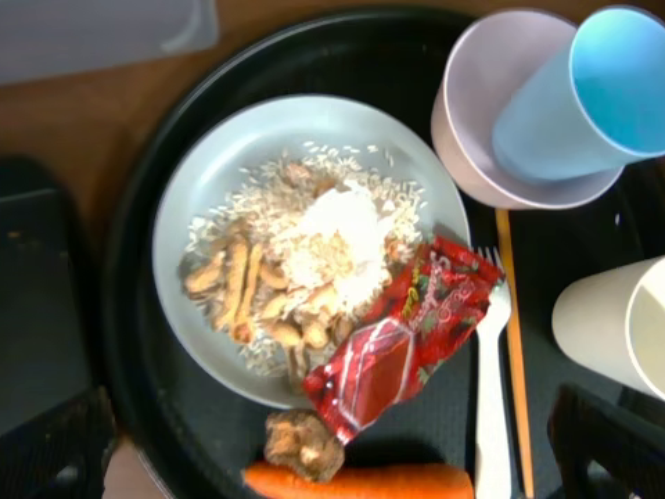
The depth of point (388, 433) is two hundred seventy-seven millimetres.
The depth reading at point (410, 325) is two hundred fifty-six millimetres.
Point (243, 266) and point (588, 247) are two hundred twenty-eight millimetres apart.
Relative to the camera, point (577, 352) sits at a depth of two hundred seventy-one millimetres.
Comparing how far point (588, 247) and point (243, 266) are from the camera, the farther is point (588, 247).
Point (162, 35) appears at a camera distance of two hundred ninety-six millimetres.
